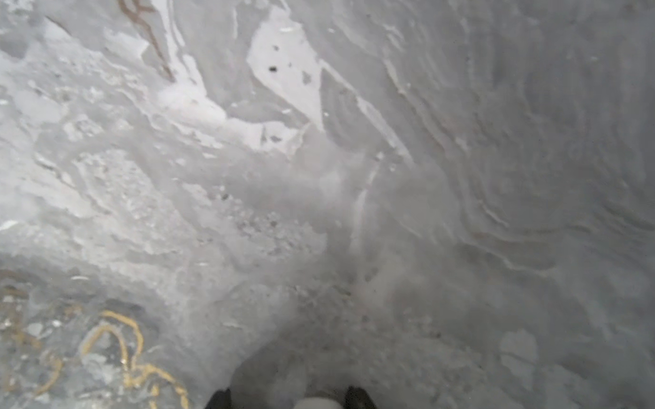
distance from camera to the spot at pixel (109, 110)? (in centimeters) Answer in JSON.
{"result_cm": 9.5}
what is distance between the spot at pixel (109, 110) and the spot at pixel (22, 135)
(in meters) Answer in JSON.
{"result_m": 0.029}
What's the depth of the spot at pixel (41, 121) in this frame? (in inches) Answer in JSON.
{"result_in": 3.6}
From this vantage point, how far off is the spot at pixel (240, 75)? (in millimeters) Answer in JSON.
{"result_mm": 101}
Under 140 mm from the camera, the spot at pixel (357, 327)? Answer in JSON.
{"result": true}
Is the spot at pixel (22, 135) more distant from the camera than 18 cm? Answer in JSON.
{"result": false}
